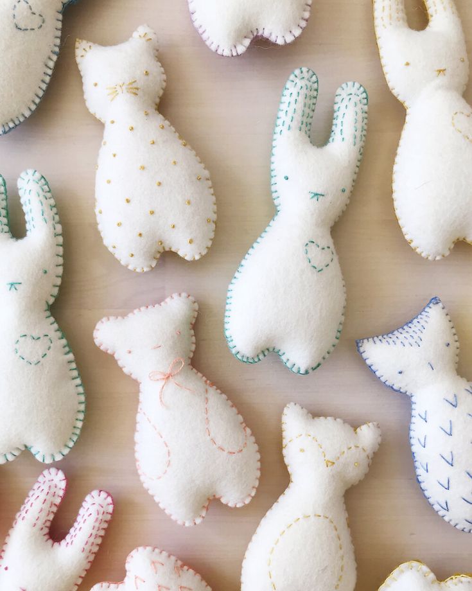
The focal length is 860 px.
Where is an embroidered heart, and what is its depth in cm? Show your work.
Location: (33, 348)
Opposite edges: (15, 352), (52, 344)
Size in pixels = √((52 - 15)² + (352 - 344)²) = 38 px
True size ≈ 1.6 cm
Depth = focal length × true size / size in pixels = 860 × 1.6 / 38 = 36.2 cm
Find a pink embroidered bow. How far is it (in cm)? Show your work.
Location: (169, 377)
Opposite edges: (159, 399), (183, 360)
Size in pixels = √((183 - 159)² + (399 - 360)²) = 46 px
True size ≈ 1.9 cm
Depth = focal length × true size / size in pixels = 860 × 1.9 / 46 = 35.5 cm
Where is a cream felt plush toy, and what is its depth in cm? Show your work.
Location: (299, 234)
Opposite edges: (276, 352), (314, 75)
Size in pixels = √((314 - 276)² + (352 - 75)²) = 280 px
True size ≈ 11.7 cm
Depth = focal length × true size / size in pixels = 860 × 11.7 / 280 = 35.9 cm
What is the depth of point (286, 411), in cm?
36.8
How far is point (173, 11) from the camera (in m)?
0.38
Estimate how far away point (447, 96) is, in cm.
36.5
